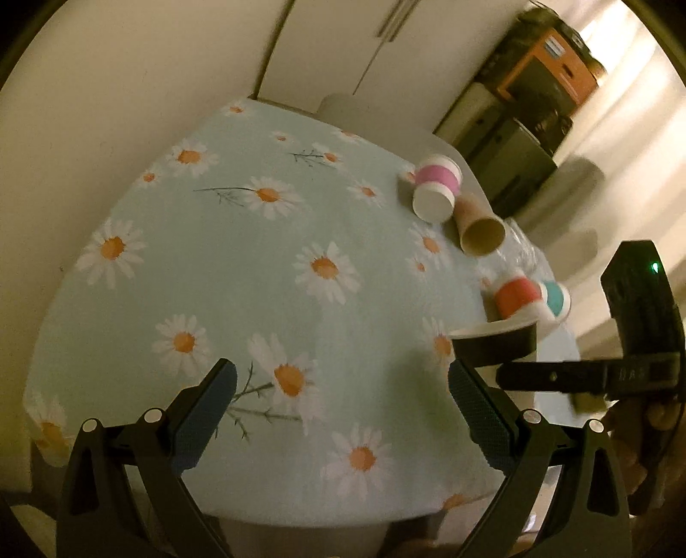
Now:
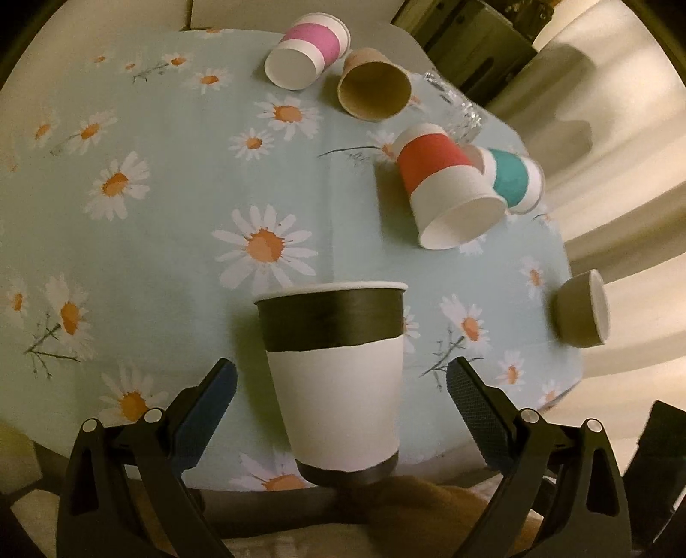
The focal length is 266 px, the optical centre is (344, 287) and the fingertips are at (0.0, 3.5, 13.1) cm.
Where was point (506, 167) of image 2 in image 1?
[552, 293]
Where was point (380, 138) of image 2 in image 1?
[479, 271]
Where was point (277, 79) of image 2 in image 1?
[419, 211]
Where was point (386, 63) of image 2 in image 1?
[497, 220]
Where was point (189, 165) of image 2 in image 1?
[385, 274]
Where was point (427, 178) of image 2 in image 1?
[520, 308]
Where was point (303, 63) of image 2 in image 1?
[444, 207]
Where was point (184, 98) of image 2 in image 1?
[356, 205]
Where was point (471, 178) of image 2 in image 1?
[543, 307]
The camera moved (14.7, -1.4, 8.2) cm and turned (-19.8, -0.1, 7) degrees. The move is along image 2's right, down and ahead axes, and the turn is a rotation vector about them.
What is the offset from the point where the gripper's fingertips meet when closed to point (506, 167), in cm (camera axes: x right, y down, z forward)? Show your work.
Match in image 1: (552, 293)
Lens distortion: too large to triangulate
Depth: about 20.5 cm
Right of the camera: about 15.8 cm
Down from the camera: about -11.8 cm
Offset = (right, down, depth) - fingertips = (15.8, -11.8, 20.5) - (0.0, 3.5, 13.1) = (15.8, -15.3, 7.4) cm
Between the fingers? no
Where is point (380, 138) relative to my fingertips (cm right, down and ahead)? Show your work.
Match in image 1: (479, 271)
Lens distortion: too large to triangulate
Depth: about 22.9 cm
Right of the camera: about 3.5 cm
Down from the camera: about -14.6 cm
Offset = (right, down, depth) - fingertips = (3.5, -14.6, 22.9) - (0.0, 3.5, 13.1) = (3.5, -18.1, 9.8) cm
Between the fingers? no
